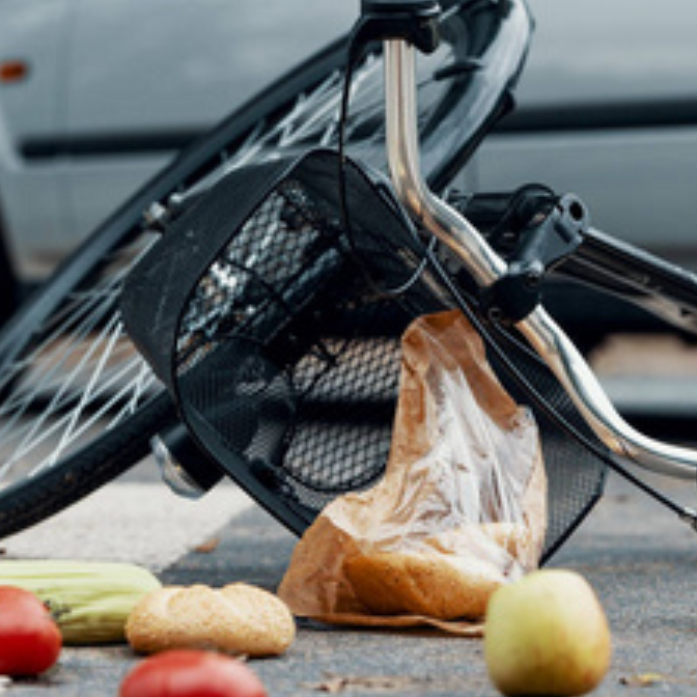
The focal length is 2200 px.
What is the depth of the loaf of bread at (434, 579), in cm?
287.9
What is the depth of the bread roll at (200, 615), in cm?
264.5
